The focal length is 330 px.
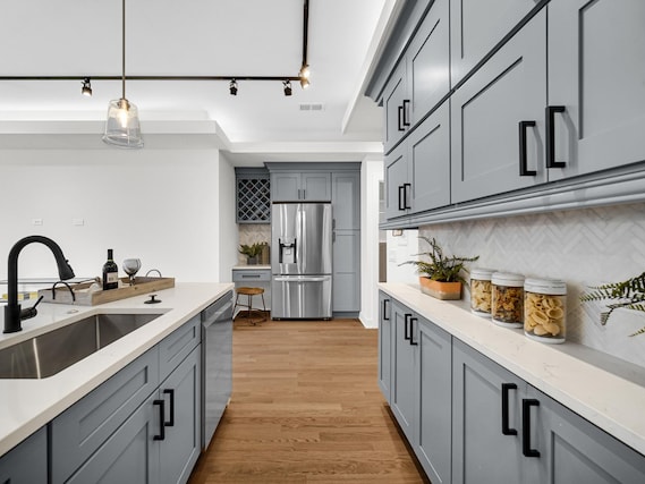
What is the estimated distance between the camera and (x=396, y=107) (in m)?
2.33

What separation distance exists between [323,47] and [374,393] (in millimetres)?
2905

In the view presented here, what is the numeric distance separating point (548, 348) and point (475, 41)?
113 cm

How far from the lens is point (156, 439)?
1.21 m

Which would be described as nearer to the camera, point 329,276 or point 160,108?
point 160,108

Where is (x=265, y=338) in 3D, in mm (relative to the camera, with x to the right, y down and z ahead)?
(-731, 1233, 4196)

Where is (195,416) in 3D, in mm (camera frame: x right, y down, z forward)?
(-661, 907, 1687)

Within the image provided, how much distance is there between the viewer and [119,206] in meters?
4.29

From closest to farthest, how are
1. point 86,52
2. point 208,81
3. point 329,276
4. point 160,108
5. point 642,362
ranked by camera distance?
point 642,362
point 86,52
point 208,81
point 160,108
point 329,276

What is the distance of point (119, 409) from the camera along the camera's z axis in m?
0.96

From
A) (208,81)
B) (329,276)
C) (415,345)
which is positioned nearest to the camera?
(415,345)

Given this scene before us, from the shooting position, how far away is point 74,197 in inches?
167

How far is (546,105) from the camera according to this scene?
3.06 ft

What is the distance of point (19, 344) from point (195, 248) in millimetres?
3280

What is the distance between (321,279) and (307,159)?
1.82 metres

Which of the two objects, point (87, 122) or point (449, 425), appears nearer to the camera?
point (449, 425)

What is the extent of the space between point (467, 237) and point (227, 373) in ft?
6.05

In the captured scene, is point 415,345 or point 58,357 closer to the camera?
point 58,357

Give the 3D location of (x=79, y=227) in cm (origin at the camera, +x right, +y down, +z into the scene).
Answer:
(-323, -19, 425)

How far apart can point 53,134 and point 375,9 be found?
12.3 feet

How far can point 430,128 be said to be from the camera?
172 cm

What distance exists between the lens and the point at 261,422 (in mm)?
2277

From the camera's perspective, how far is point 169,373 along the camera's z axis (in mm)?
1350
